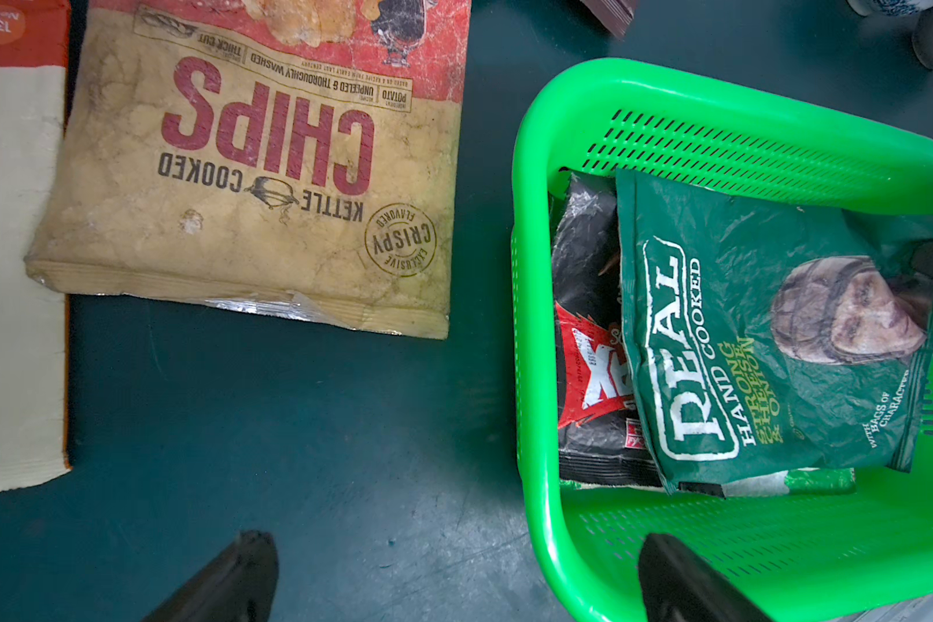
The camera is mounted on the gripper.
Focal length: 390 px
How far should you strafe to line up with the tan CHIPS bag at [258, 165]?
Options: right 11.4cm | left 11.4cm
Answer: left 11.4cm
how far forward must the claw go to be level with the tan CHIPS bag at [258, 165]
Options: 11.1cm | 17.6cm
Answer: 17.6cm
Please tell me how far I should go up or down in the gripper's frame to center on the tan CHIPS bag at [258, 165].
Options: up 7.0cm | down 7.0cm
Answer: up 7.0cm
